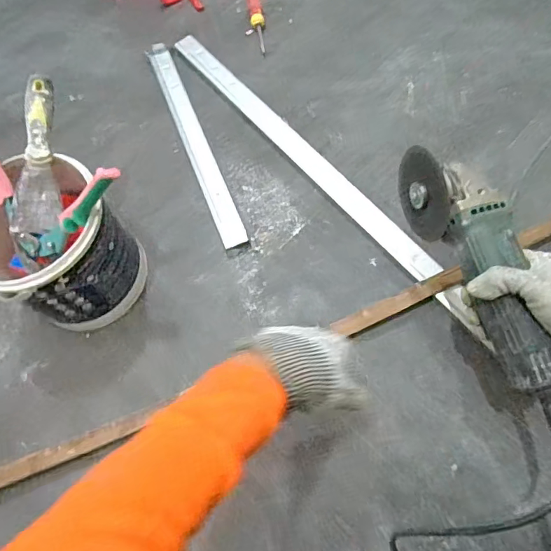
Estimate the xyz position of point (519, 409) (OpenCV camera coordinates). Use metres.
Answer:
(0.317, 0.173, 0.602)

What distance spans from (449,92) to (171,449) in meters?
0.782

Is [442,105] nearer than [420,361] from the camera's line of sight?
No

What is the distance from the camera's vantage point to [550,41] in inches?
32.44

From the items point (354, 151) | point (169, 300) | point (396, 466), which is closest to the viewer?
point (396, 466)

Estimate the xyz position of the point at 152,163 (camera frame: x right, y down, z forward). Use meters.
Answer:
(-0.209, -0.191, 0.775)

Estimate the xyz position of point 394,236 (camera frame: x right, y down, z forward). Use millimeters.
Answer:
(177, -57, 683)

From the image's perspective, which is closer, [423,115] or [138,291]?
[138,291]

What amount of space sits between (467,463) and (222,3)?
0.927m

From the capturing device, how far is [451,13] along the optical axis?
2.941 feet

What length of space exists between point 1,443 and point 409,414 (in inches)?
21.97

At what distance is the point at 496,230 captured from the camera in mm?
461

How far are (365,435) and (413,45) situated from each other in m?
0.717

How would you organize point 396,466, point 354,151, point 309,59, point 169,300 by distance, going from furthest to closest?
point 309,59 > point 354,151 > point 169,300 > point 396,466

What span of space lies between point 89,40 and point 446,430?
94.0cm

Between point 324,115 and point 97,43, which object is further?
point 97,43

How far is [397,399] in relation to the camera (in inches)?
24.25

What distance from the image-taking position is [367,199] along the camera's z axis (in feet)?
2.347

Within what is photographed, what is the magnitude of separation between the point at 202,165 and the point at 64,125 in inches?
11.34

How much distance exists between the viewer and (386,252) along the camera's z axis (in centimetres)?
68.5

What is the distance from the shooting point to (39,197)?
0.560 m

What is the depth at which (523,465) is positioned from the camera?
578mm

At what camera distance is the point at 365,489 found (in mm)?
583
